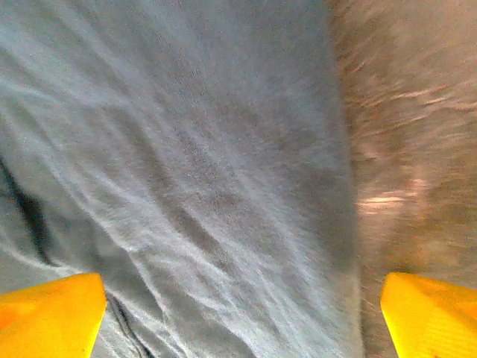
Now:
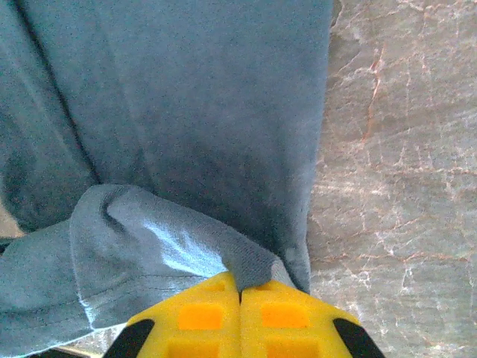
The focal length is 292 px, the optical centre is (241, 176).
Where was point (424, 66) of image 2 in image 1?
out of view
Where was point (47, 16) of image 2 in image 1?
[19, 174]
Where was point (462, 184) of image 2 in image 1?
out of view
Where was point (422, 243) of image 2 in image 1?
out of view
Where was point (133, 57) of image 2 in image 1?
[106, 202]
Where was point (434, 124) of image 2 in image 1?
out of view
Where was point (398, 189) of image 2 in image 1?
out of view
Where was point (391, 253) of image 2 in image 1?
out of view
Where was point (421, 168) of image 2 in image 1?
out of view
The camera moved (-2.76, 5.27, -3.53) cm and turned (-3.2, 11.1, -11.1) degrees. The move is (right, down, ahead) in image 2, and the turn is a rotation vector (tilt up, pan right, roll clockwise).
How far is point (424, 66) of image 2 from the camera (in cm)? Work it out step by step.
In image 1: out of view, so can't triangulate
Estimated depth: about 11.9 cm
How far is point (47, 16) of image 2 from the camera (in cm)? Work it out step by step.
In image 1: (19, 174)
Lens distortion: small
Corrected for the turn = (19, 174) rotated by (3.2, -11.1, 11.1) degrees = (-81, 98)
Parallax in x = -81 - 47 = -128 px
Pixels from centre = -81 - 241 = -322 px
Depth = (focal length * move right - pixels from centre * move ahead) / parallax = (292 * (-2.76) - (-322) * (-3.53)) / (-128) = (-805.92 - 1136.66) / (-128) = -1942.58 / (-128) = 15.2 cm
